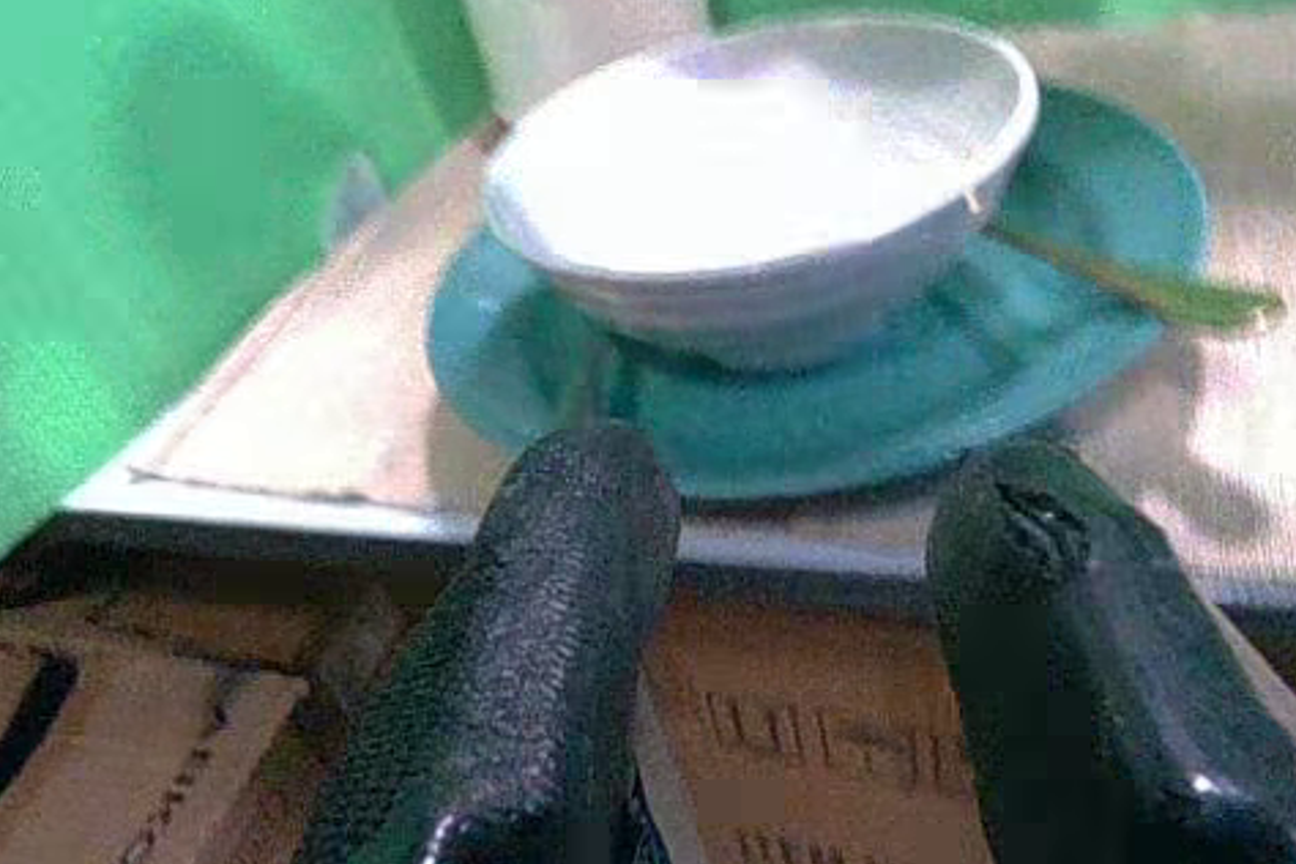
From this photo, how wide is the white bowl in mm? Return JSON.
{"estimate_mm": 132}

the depth at the white bowl in mm? Return JSON.
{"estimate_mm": 360}

